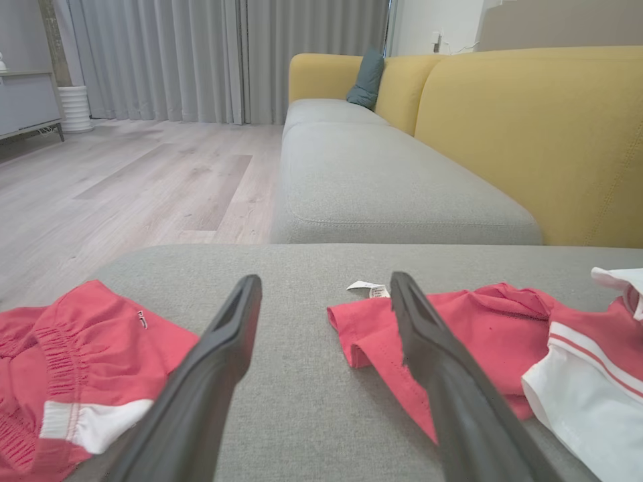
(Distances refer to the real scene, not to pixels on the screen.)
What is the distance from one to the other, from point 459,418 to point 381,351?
0.17 m

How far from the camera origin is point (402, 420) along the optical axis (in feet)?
0.72

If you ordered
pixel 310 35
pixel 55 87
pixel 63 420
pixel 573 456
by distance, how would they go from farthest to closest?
pixel 310 35, pixel 55 87, pixel 573 456, pixel 63 420

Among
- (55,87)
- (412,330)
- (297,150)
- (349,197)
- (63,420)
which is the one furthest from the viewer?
(55,87)

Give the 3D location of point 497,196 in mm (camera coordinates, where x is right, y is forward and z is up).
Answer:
(412, 760, 104)

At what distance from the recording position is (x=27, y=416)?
0.19 metres

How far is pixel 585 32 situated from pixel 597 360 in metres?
1.18

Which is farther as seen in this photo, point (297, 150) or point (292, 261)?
point (297, 150)

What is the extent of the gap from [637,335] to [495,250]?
226 mm

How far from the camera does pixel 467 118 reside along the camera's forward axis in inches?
43.13

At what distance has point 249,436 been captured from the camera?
8.19 inches

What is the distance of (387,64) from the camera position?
218.3 centimetres

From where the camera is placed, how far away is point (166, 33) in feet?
10.55

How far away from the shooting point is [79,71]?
3.20 metres

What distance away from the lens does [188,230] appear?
1.29 m

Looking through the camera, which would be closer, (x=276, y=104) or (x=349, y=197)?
(x=349, y=197)

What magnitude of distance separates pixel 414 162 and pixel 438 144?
19.19 inches

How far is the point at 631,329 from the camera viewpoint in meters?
0.24

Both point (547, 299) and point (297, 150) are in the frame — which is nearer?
point (547, 299)

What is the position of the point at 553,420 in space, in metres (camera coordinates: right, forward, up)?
(0.157, 0.208, -0.121)

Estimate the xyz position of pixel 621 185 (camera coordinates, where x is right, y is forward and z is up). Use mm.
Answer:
(552, 582, 104)

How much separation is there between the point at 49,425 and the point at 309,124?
4.687ft

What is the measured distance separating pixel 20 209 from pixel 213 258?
1529 millimetres
